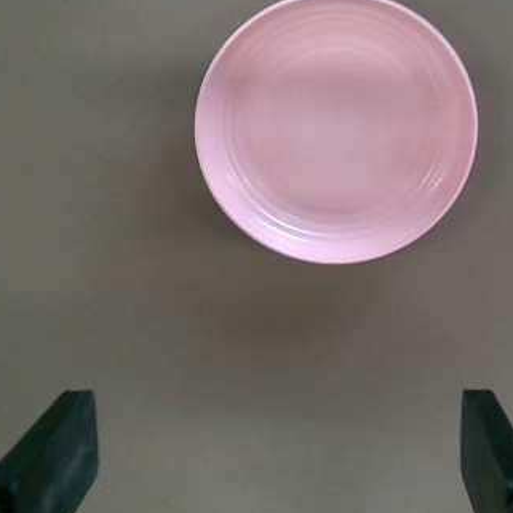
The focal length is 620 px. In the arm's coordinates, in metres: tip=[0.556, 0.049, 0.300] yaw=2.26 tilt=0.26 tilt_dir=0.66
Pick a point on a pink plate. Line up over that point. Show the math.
Pink plate: pixel (338, 119)
Spot straight below the gripper: (308, 111)
Offset right in the image: about 0.021 m
Offset up in the image: about -0.006 m
Image right, in the arm's axes = (cos(yaw), sin(yaw)) = (cos(2.26), sin(2.26)) = (-0.636, 0.772)
Image up, in the arm's axes = (-sin(yaw), cos(yaw)) = (-0.772, -0.636)
Move = offset right * image right + offset up * image up = 0.021 * (-0.636, 0.772) + (-0.006) * (-0.772, -0.636) = (-0.009, 0.020) m
New position = tip + move = (0.556, 0.049) + (-0.009, 0.020) = (0.547, 0.069) m
Distance to move = sqrt((-0.009)^2 + 0.020^2) = 0.022 m
Already lined up (within 0.02 m)? 0.022 >= 0.02, so no
